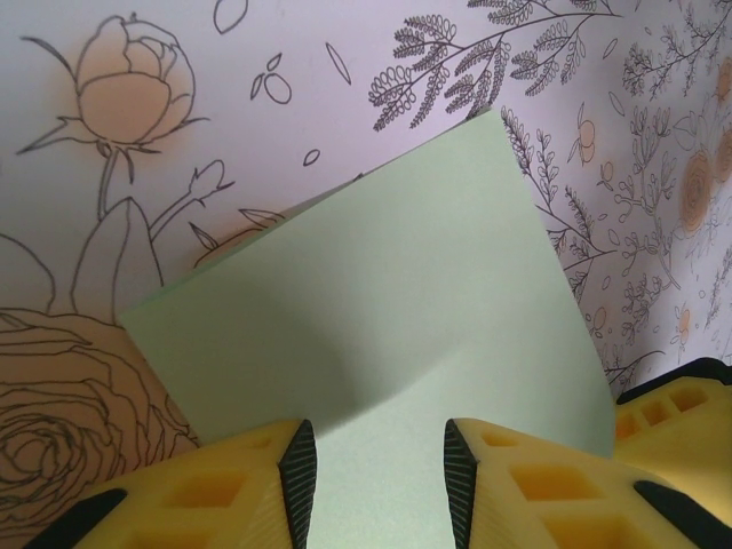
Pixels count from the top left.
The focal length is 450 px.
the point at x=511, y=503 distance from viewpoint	5.9 cm
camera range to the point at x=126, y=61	6.6 cm
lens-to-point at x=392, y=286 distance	10.3 cm
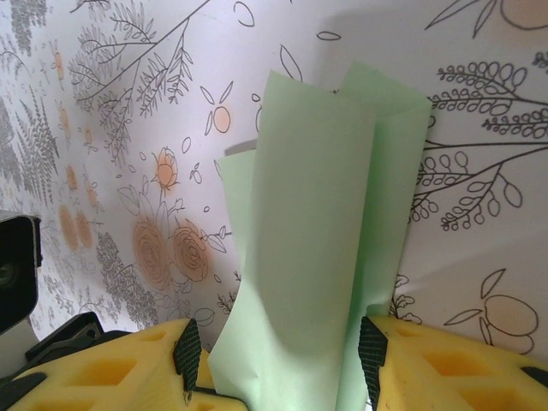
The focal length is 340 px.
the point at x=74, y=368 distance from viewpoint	6.5 cm
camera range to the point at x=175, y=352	7.4 cm
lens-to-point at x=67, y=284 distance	32.4 cm
